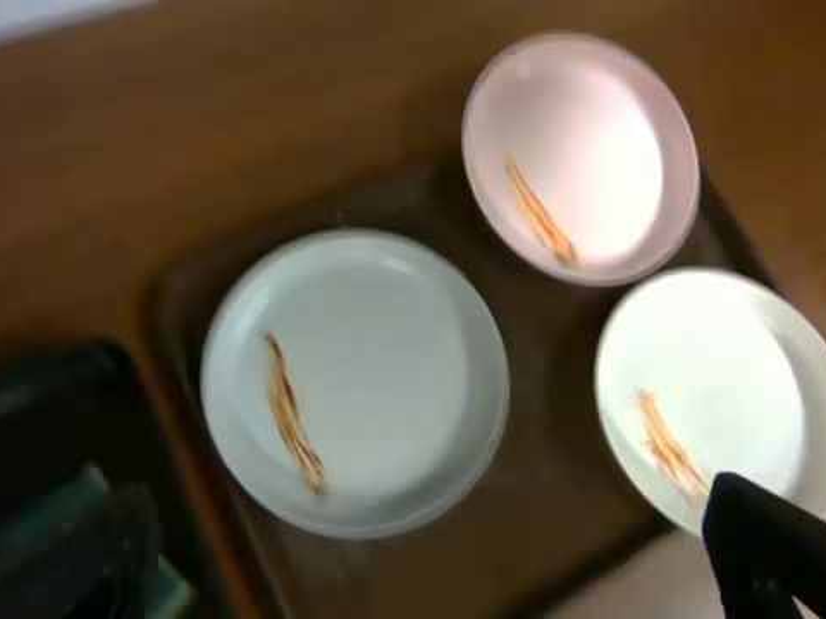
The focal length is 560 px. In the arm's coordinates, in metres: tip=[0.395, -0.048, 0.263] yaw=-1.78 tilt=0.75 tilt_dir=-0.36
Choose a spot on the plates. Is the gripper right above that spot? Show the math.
Plates: at (357, 379)
Spot straight below the gripper: (372, 483)
Offset right in the picture ≈ -0.013 m
Offset up in the picture ≈ 0.066 m
Picture right, in the arm's axes = (cos(yaw), sin(yaw)) = (cos(-1.78), sin(-1.78)) = (-0.208, -0.978)
Picture up, in the arm's axes = (-sin(yaw), cos(yaw)) = (0.978, -0.208)
Move = offset right · picture right + offset up · picture up = -0.013 · (-0.208, -0.978) + 0.066 · (0.978, -0.208) = (0.067, -0.001) m
Goal = tip + move = (0.395, -0.048) + (0.067, -0.001) = (0.462, -0.049) m
Length of the move = √(0.067² + (-0.001)²) = 0.067 m
Lined up (within 0.02 m)? 0.067 ≥ 0.02, so no
